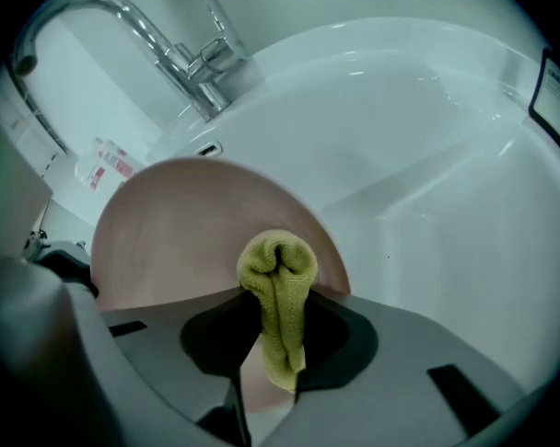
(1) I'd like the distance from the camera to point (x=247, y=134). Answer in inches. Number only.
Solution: 4.7
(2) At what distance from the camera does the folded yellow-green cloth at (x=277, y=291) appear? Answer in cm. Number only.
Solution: 8.0
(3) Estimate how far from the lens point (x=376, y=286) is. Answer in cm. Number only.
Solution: 11.3
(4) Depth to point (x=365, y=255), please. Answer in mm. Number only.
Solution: 124
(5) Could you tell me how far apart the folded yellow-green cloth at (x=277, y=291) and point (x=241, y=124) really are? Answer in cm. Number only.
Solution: 14.3
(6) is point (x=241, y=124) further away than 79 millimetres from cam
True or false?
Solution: true
